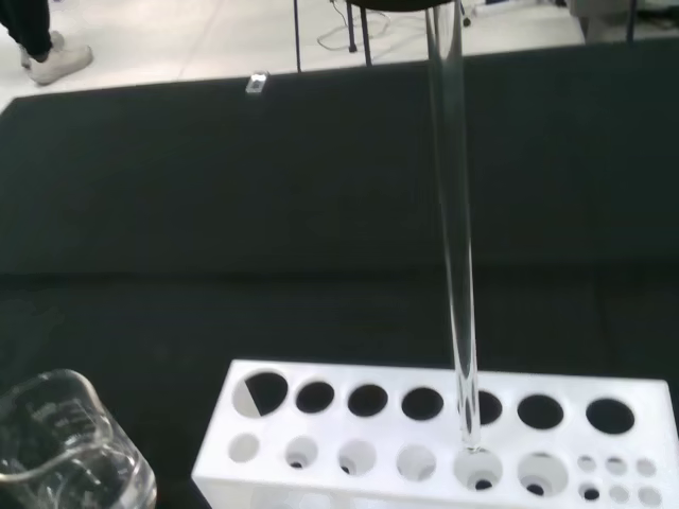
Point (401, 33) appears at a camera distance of 248.2 cm.
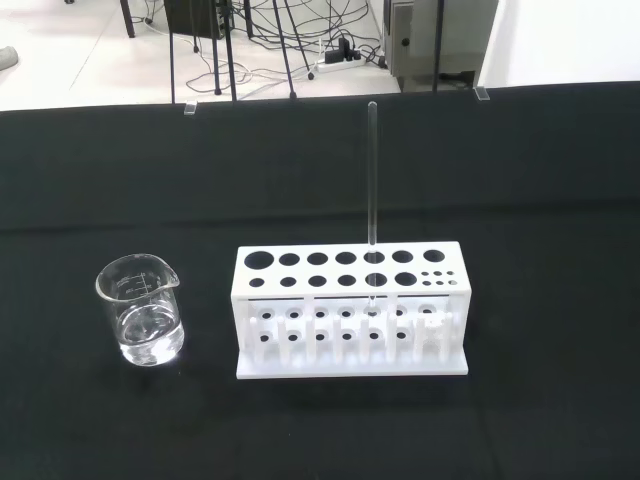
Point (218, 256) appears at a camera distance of 75.5 cm.
